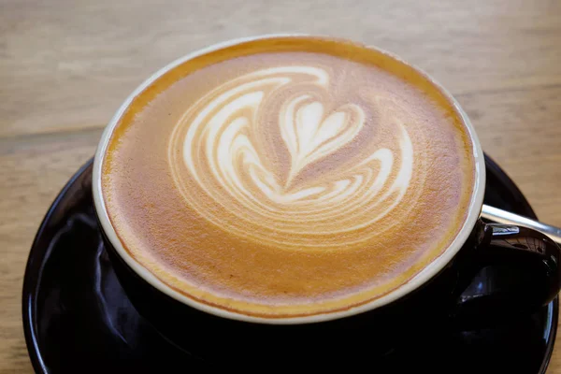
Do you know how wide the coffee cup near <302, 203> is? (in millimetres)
The coffee cup near <302, 203> is approximately 89 millimetres in width.
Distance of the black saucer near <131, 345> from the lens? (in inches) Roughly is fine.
From the viewpoint of this photo, the black saucer near <131, 345> is 10 inches away.
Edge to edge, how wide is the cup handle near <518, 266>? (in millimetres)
The span of the cup handle near <518, 266> from edge to edge is 34 millimetres.
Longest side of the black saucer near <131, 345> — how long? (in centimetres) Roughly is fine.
The actual length of the black saucer near <131, 345> is close to 15 centimetres.
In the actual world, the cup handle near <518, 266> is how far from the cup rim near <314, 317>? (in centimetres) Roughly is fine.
The distance of the cup handle near <518, 266> from the cup rim near <314, 317> is about 6 centimetres.
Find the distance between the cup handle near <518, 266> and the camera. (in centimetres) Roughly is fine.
The cup handle near <518, 266> appears at a camera distance of 25 centimetres.
